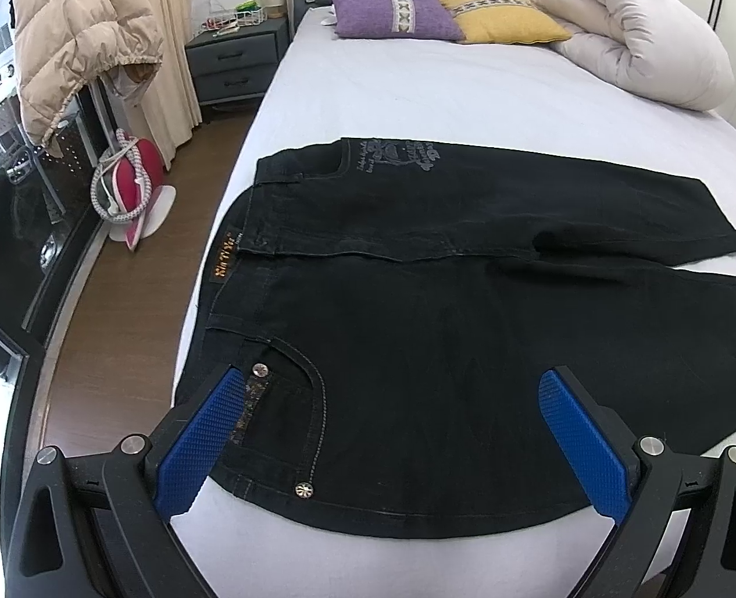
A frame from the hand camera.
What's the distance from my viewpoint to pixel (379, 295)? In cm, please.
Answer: I'd estimate 27.8 cm.
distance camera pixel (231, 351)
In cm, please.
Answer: It's about 23.2 cm away.
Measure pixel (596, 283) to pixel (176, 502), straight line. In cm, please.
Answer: That's roughly 34.8 cm.
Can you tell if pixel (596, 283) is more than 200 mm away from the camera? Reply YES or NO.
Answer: YES
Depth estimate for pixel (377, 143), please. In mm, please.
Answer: About 424 mm.
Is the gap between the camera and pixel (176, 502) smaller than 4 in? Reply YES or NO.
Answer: YES
